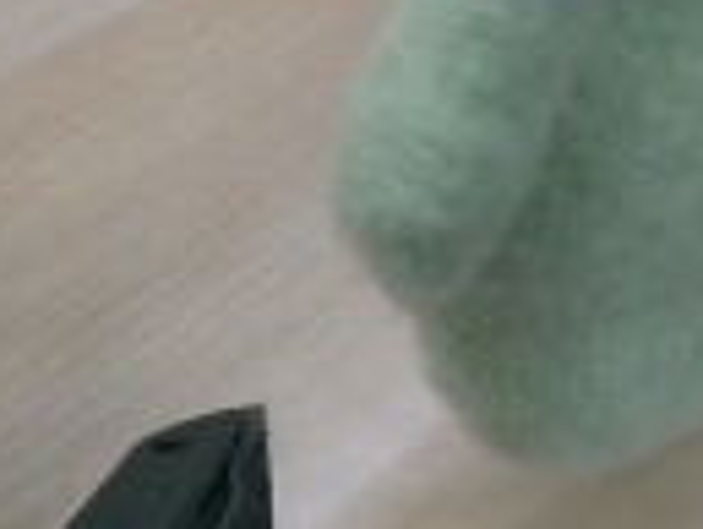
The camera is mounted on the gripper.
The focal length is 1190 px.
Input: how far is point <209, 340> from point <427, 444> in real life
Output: 3.1 cm
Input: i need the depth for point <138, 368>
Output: 15.3 cm
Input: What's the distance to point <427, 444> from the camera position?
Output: 14.9 cm
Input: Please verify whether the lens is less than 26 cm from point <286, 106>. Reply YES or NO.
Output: YES
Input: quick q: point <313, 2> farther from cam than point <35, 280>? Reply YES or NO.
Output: YES
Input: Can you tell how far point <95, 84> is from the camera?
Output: 18.0 cm
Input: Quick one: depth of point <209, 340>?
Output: 15.6 cm
